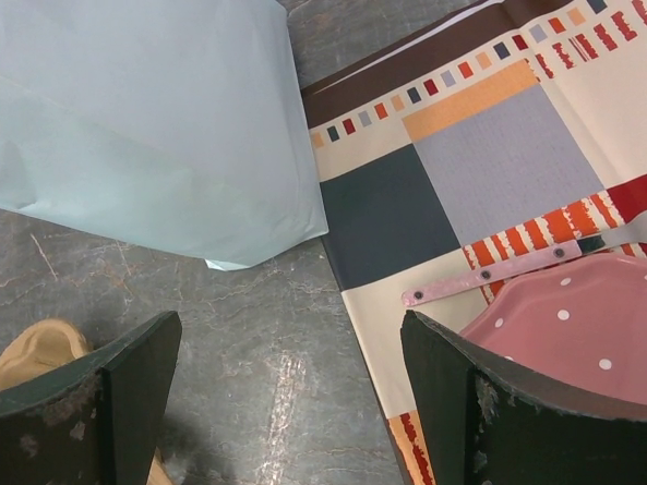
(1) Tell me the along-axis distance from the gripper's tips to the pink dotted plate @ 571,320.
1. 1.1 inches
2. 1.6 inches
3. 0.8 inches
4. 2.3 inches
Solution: 4
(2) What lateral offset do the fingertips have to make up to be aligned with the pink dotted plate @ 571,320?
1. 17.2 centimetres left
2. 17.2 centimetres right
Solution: 2
